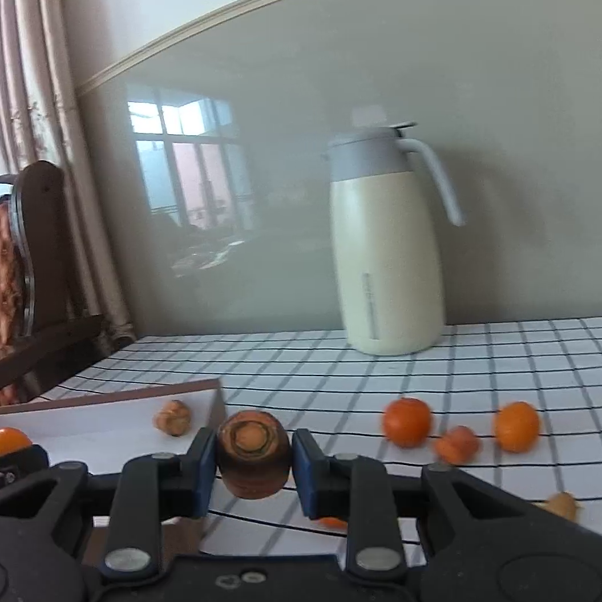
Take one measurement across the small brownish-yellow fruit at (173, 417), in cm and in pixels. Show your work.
Actual span ≈ 3.5 cm
Edge pixels: (166, 433), (182, 401)
Span in the image = √((182 - 166)² + (433 - 401)²) = 36 px
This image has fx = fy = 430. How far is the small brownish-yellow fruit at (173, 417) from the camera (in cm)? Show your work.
Distance from the camera = focal length × actual span / span in the image = 430 × 3.5 / 36 = 41.8 cm
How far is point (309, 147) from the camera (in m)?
0.591
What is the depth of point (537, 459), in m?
0.255
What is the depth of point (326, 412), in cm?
40.8
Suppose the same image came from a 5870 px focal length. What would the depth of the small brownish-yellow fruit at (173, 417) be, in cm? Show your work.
Distance from the camera = focal length × actual span / span in the image = 5870 × 3.5 / 36 = 570.7 cm
